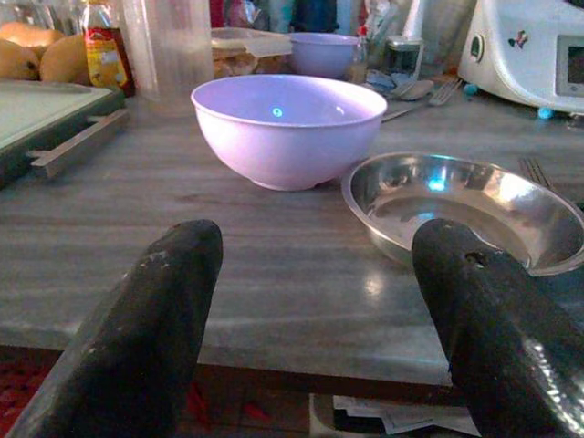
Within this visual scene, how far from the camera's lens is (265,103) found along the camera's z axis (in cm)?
32.1

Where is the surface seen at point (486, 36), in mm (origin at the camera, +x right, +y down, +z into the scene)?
(255, -242, 489)

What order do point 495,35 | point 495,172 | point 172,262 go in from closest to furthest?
point 172,262, point 495,172, point 495,35

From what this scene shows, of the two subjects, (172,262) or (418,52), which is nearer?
(172,262)

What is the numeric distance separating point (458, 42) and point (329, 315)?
0.661 m

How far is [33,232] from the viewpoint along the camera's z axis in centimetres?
21.8

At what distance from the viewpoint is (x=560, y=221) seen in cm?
20.7

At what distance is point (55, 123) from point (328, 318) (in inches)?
11.71

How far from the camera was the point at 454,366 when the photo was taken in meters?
0.077

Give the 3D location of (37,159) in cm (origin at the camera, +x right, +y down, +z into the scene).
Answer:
(-19.5, -4.5, 28.0)

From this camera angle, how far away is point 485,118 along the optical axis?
463 millimetres

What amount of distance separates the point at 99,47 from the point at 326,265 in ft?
1.329

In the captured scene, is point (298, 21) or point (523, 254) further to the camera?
point (298, 21)

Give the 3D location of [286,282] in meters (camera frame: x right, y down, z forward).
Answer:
(-0.004, 0.033, 0.190)

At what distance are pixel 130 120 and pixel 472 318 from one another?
39.4cm

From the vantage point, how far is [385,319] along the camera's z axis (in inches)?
6.75

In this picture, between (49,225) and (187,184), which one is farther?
(187,184)

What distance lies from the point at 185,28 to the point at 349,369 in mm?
370

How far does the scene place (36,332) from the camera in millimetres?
164

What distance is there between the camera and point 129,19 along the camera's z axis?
380 millimetres

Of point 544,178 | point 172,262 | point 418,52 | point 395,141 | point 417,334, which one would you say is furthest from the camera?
point 418,52

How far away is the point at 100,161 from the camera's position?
0.995 ft

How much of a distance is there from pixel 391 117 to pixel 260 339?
35.2 centimetres
